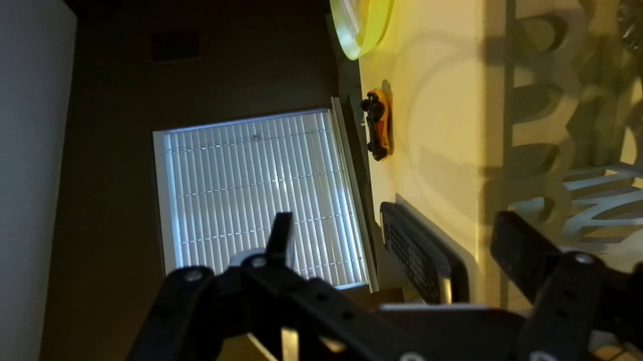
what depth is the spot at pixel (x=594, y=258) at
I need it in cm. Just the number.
11.5

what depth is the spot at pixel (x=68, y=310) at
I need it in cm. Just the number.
198.8

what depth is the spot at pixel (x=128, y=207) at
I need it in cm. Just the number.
214.1

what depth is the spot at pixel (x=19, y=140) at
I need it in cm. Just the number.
183.8

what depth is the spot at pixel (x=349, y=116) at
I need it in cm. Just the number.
238.6

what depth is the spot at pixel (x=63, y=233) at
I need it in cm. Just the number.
208.1

